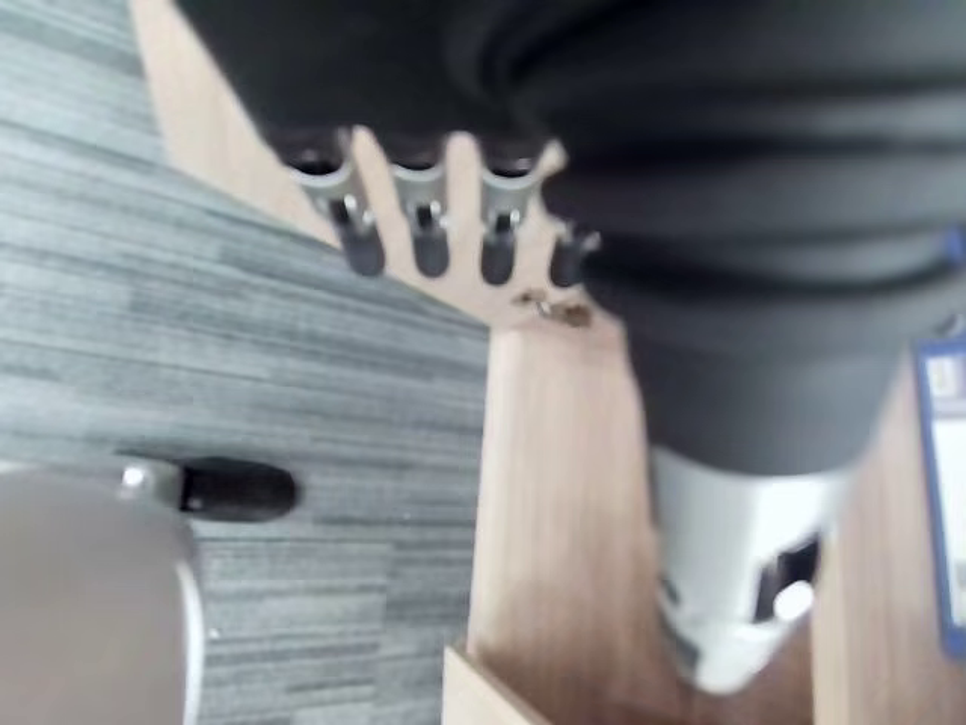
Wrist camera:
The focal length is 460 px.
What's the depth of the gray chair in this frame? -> 19.7cm
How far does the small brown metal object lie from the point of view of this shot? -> 57.1cm
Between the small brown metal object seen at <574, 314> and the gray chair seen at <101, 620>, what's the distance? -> 49.4cm
